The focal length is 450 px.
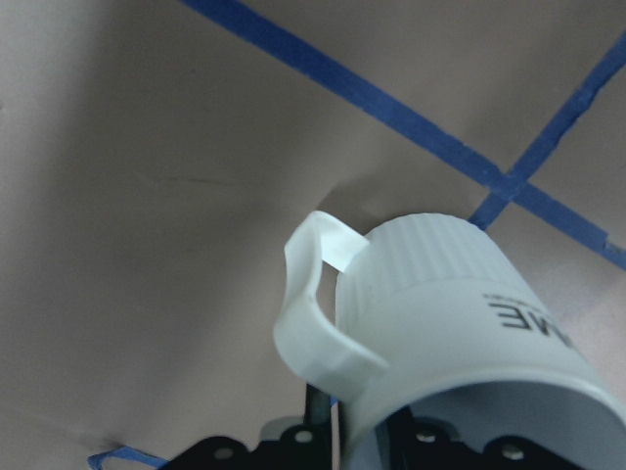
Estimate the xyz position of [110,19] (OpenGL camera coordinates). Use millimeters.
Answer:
(-71, 76, -157)

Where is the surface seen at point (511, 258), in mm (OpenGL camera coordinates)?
(89, -10, -206)

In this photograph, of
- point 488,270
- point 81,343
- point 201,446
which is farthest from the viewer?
point 81,343

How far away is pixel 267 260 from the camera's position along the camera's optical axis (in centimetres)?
20.5

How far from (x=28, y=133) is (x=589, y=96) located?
0.709 feet

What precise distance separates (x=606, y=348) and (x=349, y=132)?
178mm

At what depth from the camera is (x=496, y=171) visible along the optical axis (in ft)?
0.612

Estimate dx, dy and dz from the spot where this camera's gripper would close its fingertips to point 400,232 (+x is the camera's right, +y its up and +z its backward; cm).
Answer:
(2.1, 5.9, -1.7)

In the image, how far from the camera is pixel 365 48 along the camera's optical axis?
16.3 centimetres

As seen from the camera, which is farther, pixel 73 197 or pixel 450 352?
pixel 73 197

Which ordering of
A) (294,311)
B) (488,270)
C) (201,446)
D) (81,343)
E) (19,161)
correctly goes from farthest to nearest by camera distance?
(81,343), (19,161), (488,270), (294,311), (201,446)

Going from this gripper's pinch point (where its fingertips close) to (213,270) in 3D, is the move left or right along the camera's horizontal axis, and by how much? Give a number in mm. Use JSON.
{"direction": "left", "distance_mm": 59}

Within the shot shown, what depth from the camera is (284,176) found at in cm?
18.6

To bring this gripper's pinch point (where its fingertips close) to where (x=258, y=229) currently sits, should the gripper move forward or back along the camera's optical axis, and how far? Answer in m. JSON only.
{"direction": "forward", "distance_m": 0.037}

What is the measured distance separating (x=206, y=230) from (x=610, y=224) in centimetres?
17.7

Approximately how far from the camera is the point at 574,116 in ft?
0.578

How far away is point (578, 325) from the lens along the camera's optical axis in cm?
22.6

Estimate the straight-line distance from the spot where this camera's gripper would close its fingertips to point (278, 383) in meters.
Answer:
0.089

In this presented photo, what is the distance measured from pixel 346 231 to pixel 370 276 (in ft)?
0.084

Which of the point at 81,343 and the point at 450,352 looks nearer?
the point at 450,352

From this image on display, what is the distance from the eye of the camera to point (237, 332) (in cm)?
22.4

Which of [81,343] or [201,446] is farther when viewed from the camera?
[81,343]

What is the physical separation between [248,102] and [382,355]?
105mm

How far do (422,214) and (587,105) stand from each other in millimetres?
75

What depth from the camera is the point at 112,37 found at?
0.160 m

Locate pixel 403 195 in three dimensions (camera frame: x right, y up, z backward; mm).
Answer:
(37, 17, -191)

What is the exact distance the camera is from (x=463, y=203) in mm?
193
